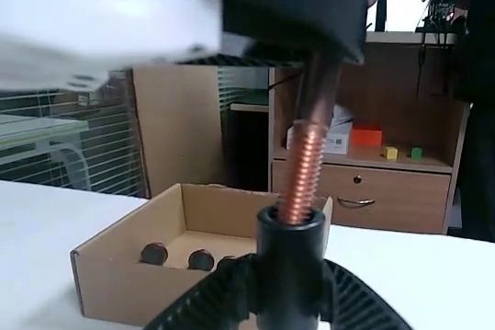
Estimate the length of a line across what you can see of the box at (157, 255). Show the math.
Real size ≈ 17.9 cm
Opposite edges: (81, 305), (253, 193)
Size in pixels = √((253 − 81)² + (305 − 193)²) = 205 px
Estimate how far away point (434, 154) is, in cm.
129.4
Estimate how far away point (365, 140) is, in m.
1.41
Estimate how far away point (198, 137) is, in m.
1.50
